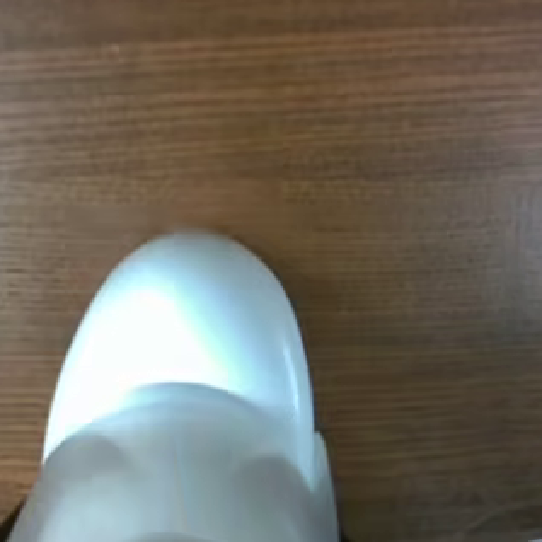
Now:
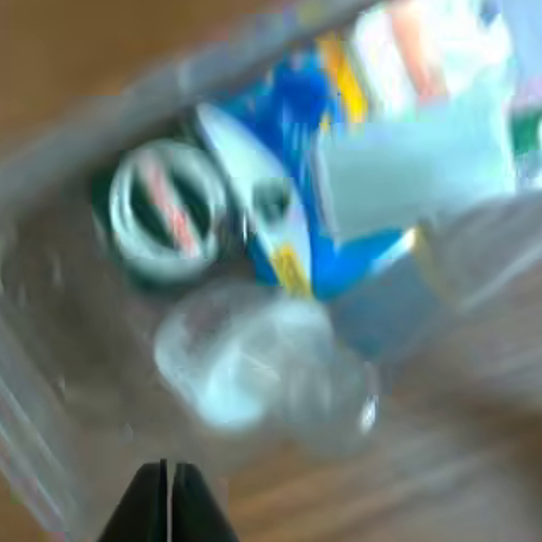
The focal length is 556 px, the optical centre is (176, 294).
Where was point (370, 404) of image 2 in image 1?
out of view
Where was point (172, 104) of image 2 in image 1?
out of view
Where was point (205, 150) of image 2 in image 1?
out of view
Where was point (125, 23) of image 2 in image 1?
out of view
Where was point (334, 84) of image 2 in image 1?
out of view
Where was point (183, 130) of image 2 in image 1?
out of view
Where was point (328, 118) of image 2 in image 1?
out of view
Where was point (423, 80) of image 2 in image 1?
out of view
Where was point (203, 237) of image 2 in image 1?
out of view
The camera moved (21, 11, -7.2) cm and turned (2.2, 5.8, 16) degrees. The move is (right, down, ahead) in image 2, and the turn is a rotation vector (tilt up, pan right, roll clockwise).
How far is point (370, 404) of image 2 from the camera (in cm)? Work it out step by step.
Match in image 1: out of view, so can't triangulate
Estimated depth ≈ 31.8 cm
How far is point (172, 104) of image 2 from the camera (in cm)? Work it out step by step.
Match in image 1: out of view, so can't triangulate
Estimated depth ≈ 27.3 cm
